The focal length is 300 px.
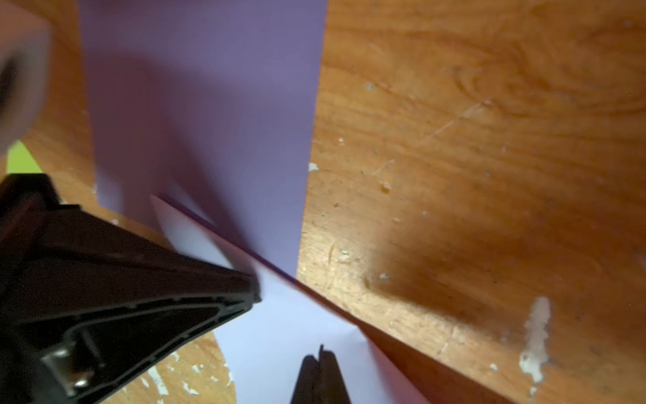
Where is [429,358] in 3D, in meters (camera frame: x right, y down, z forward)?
(0.040, 0.055, 0.111)

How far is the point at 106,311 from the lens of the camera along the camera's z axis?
0.10 meters

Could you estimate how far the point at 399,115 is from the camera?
97 millimetres

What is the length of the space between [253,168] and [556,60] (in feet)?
0.35

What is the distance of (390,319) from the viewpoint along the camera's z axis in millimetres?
115

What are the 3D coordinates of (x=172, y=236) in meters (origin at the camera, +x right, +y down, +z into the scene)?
(-0.081, 0.018, 0.159)

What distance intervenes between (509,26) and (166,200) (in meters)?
0.16

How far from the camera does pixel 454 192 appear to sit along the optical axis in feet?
0.31

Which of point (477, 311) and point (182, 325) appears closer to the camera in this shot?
point (477, 311)

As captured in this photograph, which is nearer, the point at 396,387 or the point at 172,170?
the point at 396,387

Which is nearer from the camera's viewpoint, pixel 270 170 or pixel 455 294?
pixel 455 294

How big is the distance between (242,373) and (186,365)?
48mm

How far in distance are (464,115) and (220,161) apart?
0.10 m

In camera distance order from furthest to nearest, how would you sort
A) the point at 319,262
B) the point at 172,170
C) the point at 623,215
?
the point at 172,170, the point at 319,262, the point at 623,215

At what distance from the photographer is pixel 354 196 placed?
11.1cm

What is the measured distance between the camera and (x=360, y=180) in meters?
0.11

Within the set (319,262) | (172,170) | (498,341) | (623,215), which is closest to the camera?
(623,215)

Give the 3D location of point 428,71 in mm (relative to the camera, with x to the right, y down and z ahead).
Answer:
(32, -37, 91)

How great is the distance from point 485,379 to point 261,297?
9.5 centimetres

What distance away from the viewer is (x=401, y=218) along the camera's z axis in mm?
105

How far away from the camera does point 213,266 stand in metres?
0.13

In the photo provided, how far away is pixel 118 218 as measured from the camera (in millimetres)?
182

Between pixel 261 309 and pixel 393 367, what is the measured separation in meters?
0.06
